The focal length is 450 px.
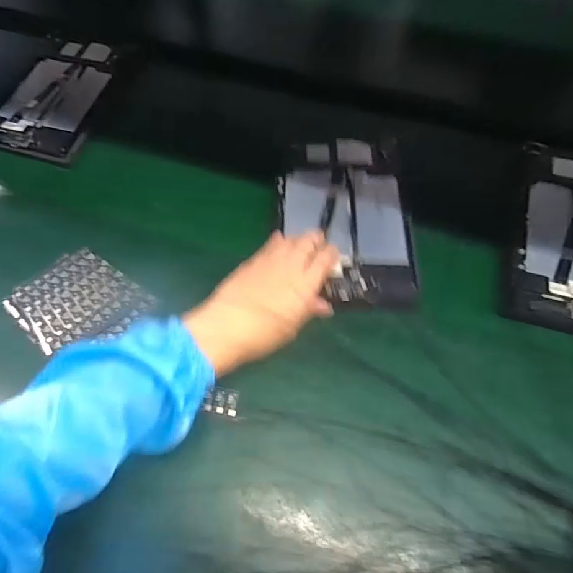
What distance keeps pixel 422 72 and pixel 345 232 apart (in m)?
0.885

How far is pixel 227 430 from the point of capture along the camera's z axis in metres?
0.420

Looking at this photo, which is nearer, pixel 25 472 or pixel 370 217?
pixel 25 472

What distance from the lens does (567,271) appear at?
19.70 inches

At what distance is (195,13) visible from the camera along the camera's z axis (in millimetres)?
956

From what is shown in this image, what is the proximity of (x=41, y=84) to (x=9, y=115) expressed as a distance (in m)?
0.077

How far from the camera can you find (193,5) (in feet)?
3.099

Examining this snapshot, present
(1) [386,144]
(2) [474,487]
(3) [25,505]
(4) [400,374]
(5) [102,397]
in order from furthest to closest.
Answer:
(1) [386,144] > (4) [400,374] > (2) [474,487] > (5) [102,397] > (3) [25,505]

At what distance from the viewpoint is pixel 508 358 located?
47.4 centimetres

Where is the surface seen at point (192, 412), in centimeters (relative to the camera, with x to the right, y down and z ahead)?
(-7.7, 10.3, 35.4)

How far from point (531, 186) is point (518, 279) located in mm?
129

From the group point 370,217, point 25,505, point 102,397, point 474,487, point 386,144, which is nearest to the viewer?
point 25,505

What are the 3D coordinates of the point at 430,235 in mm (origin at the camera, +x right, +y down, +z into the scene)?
(160, -56, 539)

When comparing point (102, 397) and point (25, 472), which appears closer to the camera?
point (25, 472)

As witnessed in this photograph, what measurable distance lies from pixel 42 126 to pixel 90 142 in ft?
0.235

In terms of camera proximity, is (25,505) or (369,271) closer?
(25,505)

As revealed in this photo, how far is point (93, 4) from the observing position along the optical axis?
1.210 metres

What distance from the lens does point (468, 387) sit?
0.460 metres

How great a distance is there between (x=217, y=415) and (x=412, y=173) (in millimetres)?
369

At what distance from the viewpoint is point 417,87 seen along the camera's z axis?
1229 millimetres

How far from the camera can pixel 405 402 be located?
432 millimetres

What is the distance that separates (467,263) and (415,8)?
0.902 meters

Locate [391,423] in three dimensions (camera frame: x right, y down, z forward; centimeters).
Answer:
(9.6, 12.9, 42.4)
